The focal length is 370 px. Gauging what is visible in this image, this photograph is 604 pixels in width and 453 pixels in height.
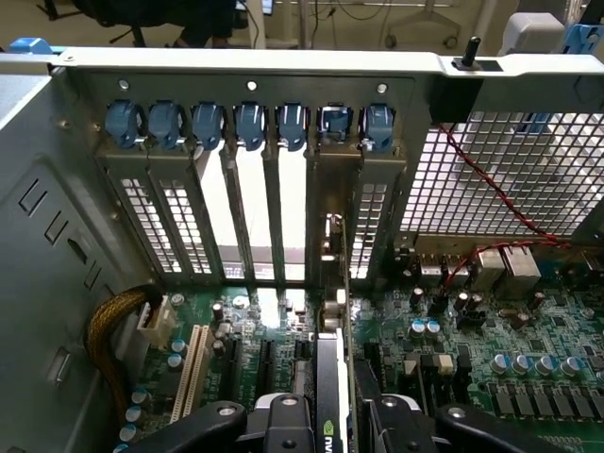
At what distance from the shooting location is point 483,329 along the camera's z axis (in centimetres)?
23.5

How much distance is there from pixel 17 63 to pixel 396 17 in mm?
2924

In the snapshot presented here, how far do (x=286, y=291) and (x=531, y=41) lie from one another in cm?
23.8

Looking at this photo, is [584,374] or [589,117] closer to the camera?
[589,117]

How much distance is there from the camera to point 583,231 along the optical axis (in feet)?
0.770

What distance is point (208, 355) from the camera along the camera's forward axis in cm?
21.8

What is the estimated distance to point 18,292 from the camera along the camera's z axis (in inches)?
5.39

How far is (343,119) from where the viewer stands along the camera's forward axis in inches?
6.84

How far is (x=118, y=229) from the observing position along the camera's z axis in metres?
0.206

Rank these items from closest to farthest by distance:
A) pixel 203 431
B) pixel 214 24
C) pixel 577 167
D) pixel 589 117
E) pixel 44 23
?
pixel 203 431, pixel 589 117, pixel 577 167, pixel 214 24, pixel 44 23

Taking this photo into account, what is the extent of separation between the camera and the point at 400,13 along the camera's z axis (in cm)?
258.3

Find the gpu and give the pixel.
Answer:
(332, 377)

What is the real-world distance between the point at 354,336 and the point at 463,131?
13.5 centimetres

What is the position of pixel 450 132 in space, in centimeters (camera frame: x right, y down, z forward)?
(7.0, -4.6, 17.3)

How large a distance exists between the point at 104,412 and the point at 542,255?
286 mm

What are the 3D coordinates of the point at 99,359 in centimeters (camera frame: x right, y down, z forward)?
(-9.7, 6.2, 17.7)

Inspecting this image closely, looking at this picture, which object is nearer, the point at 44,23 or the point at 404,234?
the point at 404,234

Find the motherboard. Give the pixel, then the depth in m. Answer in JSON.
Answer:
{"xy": [472, 321], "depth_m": 0.232}

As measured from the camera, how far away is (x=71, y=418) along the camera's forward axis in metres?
0.168
